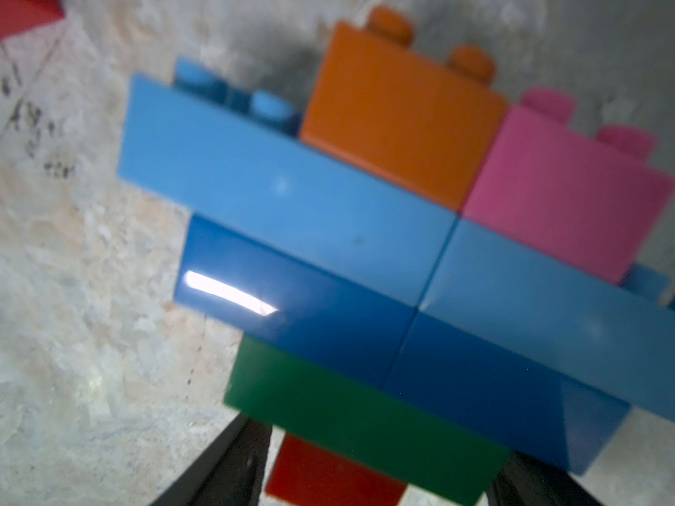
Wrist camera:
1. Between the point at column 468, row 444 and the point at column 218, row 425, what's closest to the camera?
The point at column 468, row 444
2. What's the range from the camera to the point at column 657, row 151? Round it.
7cm
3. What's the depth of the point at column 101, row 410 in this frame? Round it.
12cm
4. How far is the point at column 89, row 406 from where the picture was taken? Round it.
12cm
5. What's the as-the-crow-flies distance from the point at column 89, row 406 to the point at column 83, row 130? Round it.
10cm
